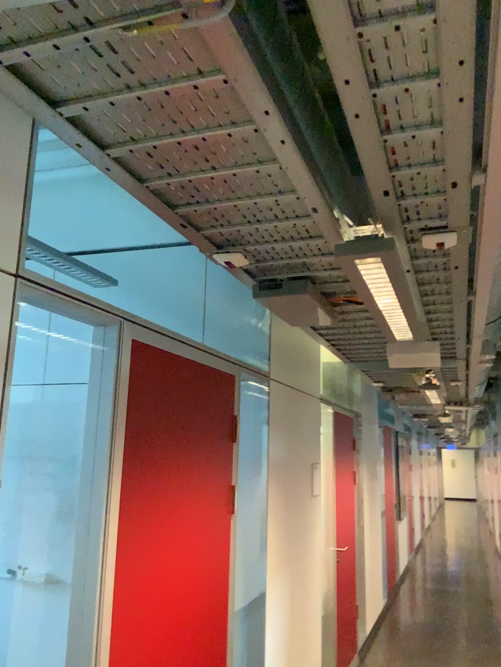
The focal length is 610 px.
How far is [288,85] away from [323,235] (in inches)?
15.0

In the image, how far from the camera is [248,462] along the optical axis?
9.65 feet

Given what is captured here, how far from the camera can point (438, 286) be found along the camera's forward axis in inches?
79.0

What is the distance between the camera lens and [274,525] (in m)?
3.28

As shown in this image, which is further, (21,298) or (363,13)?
(21,298)

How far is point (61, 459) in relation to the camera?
3641 millimetres

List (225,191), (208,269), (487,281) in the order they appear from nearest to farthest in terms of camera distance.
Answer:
(225,191) → (487,281) → (208,269)

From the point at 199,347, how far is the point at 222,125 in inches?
55.3

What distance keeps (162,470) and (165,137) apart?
1.23 metres

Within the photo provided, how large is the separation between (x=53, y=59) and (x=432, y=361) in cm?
259

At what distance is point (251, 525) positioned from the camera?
9.65ft

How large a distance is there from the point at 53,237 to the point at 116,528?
250 centimetres

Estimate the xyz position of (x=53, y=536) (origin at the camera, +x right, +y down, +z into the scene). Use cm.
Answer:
(-113, 116, 356)

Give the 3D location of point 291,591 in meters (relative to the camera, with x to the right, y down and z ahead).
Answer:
(0.24, 1.47, 3.54)

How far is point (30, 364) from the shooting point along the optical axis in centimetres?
368

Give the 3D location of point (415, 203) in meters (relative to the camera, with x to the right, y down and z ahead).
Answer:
(0.38, -0.30, 1.39)

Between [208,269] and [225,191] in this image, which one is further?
[208,269]

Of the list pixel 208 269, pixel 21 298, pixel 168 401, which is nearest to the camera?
pixel 21 298

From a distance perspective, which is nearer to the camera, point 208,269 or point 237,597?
point 237,597

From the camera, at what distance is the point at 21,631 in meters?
3.44

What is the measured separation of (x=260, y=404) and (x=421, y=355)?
843 mm

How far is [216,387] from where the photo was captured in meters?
2.57

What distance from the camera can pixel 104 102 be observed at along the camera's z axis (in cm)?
101
